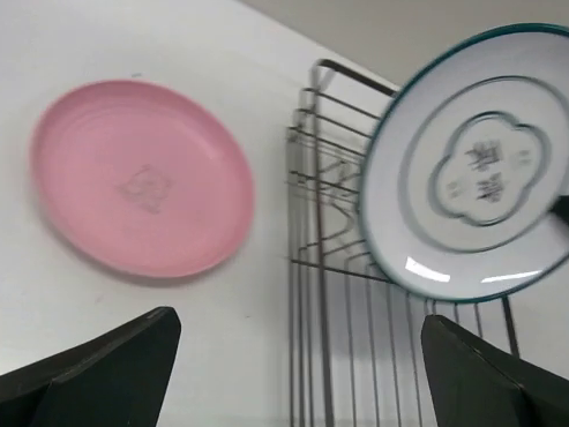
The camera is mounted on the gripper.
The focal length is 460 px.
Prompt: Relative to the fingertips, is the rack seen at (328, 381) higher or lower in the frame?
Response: Lower.

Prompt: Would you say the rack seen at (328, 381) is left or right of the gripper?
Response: Right.

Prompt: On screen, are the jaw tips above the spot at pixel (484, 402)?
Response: Yes.

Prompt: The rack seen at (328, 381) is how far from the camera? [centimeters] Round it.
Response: 43cm.

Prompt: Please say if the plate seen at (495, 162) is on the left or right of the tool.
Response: Right.

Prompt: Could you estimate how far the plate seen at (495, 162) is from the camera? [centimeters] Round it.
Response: 29cm.

